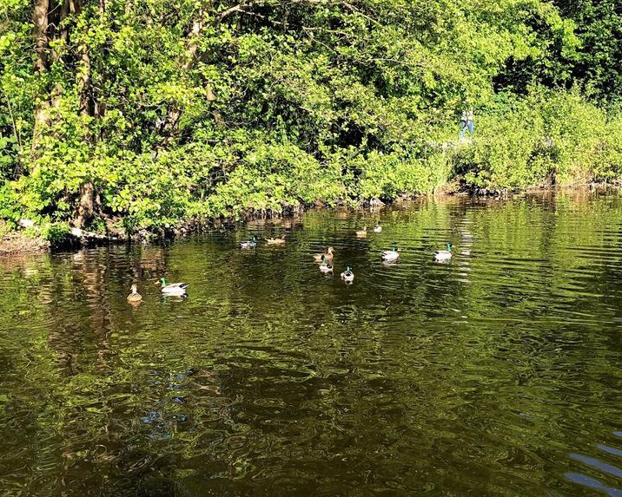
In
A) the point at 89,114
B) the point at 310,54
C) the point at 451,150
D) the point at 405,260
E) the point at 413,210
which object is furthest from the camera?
the point at 451,150

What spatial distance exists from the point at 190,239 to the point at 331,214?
12.3 meters

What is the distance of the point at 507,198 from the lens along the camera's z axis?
1888 inches

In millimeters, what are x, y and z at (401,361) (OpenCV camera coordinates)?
(1561, 1942, 10720)

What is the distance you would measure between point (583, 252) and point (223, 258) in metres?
12.4

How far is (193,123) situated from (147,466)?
24768 millimetres

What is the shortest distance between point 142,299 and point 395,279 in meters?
6.94

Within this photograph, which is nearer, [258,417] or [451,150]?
[258,417]

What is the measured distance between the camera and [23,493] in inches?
270

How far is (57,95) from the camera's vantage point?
22913 mm

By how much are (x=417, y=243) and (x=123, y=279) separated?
38.7 feet

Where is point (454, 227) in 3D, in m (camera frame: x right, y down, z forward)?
(6.76, -0.98, 29.31)

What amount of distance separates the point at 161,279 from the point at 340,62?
2314 cm

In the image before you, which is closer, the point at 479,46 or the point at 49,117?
the point at 49,117

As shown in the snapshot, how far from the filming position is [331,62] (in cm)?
3341

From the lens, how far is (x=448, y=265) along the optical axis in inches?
778

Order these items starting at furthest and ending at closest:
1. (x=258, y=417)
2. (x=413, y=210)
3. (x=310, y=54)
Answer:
1. (x=413, y=210)
2. (x=310, y=54)
3. (x=258, y=417)

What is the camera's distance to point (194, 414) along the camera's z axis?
8.77m

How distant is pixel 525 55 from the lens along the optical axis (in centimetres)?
6257

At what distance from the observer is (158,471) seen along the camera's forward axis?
7254 mm

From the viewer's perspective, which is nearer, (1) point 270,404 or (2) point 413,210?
(1) point 270,404

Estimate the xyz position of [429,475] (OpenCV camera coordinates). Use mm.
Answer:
(1340, 2573, 7047)

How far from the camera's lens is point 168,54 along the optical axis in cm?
2472
